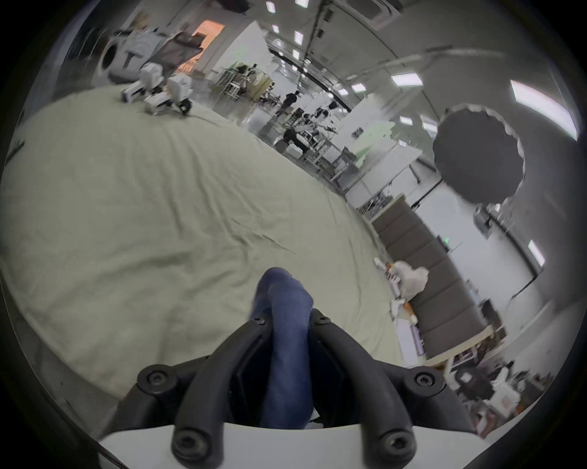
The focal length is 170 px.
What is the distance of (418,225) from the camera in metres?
0.98

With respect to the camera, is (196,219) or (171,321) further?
(196,219)

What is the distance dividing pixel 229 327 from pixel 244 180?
0.43m

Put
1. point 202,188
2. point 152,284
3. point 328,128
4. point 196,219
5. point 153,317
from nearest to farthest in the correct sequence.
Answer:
point 153,317, point 152,284, point 196,219, point 202,188, point 328,128

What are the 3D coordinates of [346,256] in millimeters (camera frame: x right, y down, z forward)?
(201, 83, 643)

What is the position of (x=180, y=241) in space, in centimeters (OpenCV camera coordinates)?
(-19.1, 1.1, 25.1)

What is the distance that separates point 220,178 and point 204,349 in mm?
408

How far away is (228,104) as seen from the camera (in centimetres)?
319.1

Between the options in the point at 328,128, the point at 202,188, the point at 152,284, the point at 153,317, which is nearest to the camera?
the point at 153,317

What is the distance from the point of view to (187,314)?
191 millimetres

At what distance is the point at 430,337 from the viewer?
0.61 meters

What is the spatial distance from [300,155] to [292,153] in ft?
0.64

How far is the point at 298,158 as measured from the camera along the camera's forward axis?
10.913 ft

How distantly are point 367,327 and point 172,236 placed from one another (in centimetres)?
53.5

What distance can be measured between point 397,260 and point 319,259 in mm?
795

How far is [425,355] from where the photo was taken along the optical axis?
563mm

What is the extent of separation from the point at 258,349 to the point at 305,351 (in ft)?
0.08

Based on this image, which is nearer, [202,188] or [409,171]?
[202,188]

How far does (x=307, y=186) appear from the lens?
0.88 metres

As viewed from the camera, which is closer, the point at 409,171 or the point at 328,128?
the point at 328,128

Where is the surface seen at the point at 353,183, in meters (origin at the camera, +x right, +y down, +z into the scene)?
(1.310, -1.133, 3.561)

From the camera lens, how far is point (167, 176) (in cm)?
30.6

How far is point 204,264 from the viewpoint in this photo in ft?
0.85
